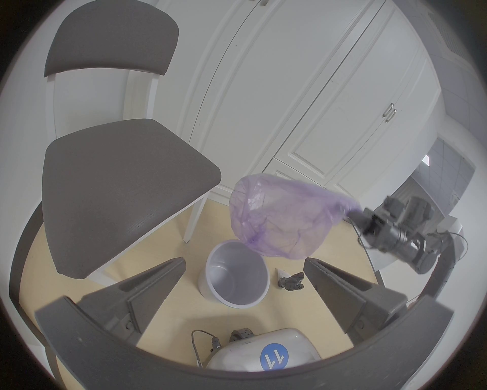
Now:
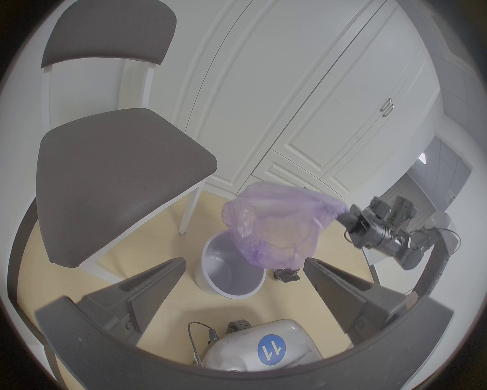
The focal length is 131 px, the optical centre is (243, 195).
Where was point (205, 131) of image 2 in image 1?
[210, 141]
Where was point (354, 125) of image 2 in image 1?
[357, 132]
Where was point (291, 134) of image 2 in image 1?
[294, 143]
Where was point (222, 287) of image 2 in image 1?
[226, 296]
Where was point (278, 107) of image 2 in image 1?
[281, 116]
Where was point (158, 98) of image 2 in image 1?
[163, 108]
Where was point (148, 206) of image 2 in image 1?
[154, 218]
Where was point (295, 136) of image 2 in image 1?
[298, 144]
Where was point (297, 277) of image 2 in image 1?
[302, 286]
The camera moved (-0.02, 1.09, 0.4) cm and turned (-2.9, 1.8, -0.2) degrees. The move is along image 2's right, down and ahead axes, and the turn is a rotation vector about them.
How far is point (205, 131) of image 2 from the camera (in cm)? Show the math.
In image 1: (210, 141)
Lens distortion: too large to triangulate
Depth by eye ≈ 55.1 cm
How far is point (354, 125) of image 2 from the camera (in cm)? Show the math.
In image 1: (357, 132)
Lens distortion: too large to triangulate
Depth by eye ≈ 49.2 cm
